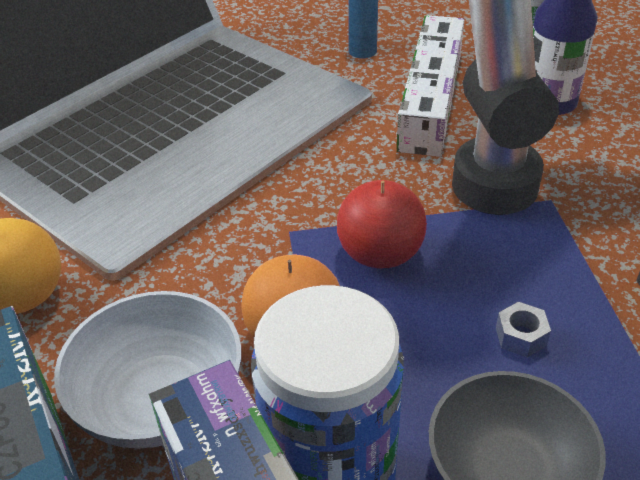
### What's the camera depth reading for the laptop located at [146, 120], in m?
0.746 metres

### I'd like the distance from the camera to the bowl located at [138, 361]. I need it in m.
0.547 metres

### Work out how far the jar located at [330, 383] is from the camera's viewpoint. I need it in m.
0.364 metres

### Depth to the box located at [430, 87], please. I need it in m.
0.721 metres

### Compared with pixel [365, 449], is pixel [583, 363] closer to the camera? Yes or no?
No

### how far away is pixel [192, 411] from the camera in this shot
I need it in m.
0.317 metres

